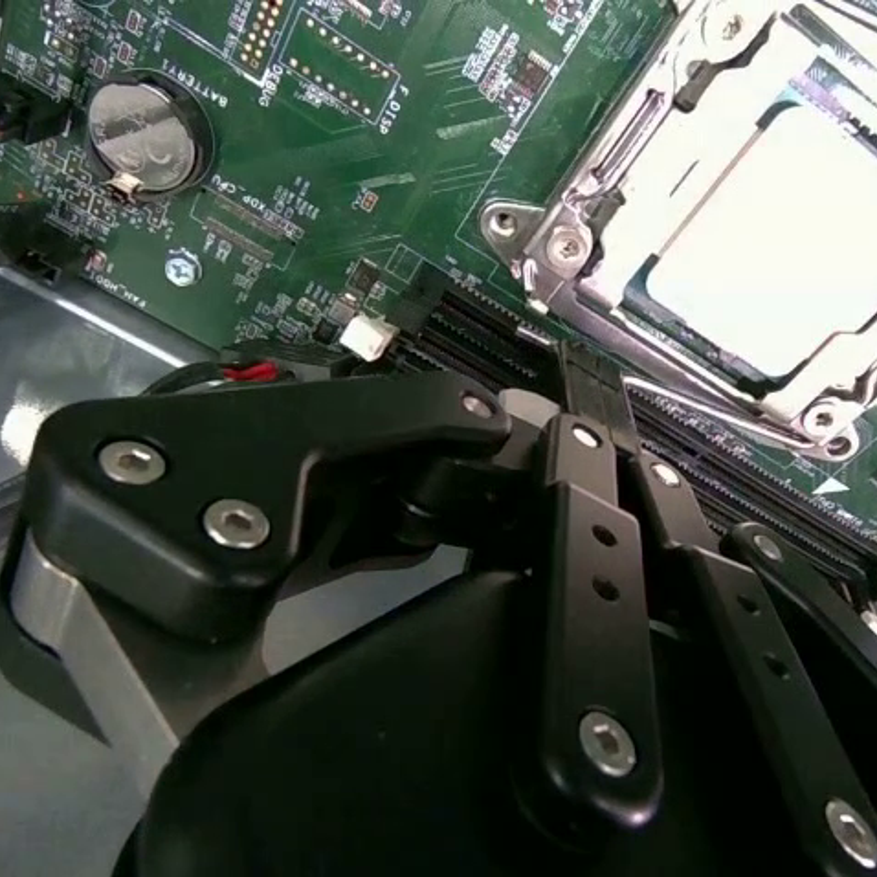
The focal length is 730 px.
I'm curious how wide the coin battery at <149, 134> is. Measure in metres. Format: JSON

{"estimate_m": 0.023}

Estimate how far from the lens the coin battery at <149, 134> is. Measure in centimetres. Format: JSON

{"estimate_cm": 13.6}

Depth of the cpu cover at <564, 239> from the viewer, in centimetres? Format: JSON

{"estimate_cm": 14.2}

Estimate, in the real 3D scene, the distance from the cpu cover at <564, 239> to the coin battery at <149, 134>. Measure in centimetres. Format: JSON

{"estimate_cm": 8.1}

